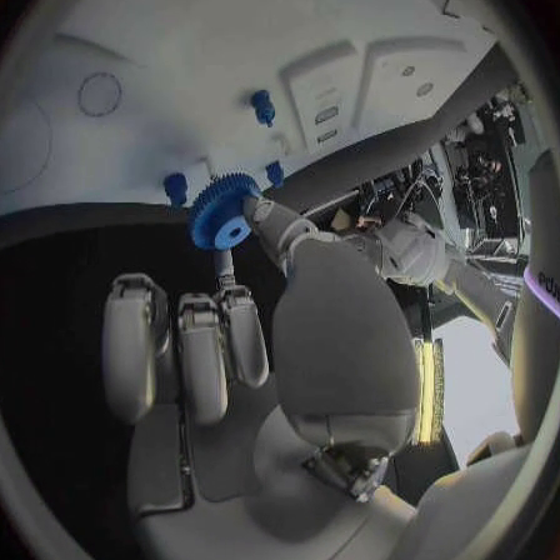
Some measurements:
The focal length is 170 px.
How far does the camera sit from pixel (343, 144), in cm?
20.5
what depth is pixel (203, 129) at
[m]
0.100
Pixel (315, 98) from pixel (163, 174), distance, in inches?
5.6
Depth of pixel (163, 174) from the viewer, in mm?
118
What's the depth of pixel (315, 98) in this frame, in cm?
10.4
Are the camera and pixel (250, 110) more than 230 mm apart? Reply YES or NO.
NO
